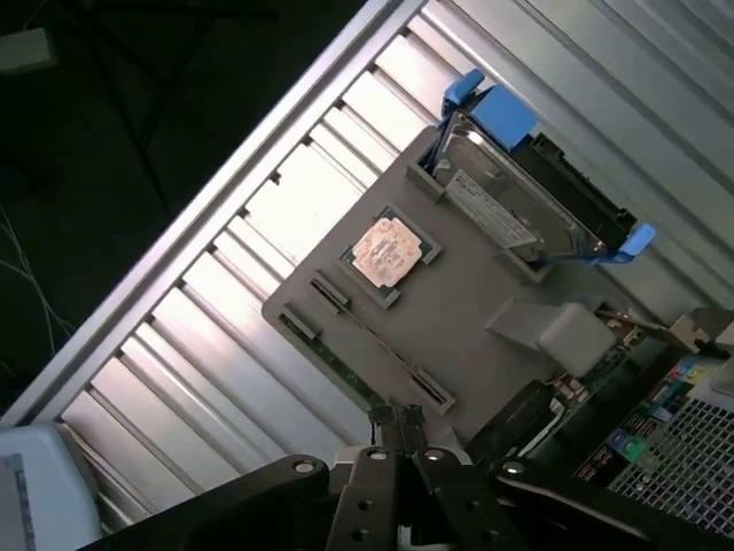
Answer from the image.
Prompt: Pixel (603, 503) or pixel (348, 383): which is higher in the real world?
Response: Pixel (603, 503)

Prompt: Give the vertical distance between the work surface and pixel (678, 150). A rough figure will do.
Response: 0 inches

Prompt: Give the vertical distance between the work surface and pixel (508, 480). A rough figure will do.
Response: 11 inches

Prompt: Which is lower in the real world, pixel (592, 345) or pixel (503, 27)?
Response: Pixel (503, 27)

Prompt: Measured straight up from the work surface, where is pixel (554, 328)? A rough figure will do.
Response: 6 inches

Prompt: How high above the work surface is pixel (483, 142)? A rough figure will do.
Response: 6 inches

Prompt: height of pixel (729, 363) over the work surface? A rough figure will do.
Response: 2 inches

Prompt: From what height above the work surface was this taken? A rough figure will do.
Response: 14 inches

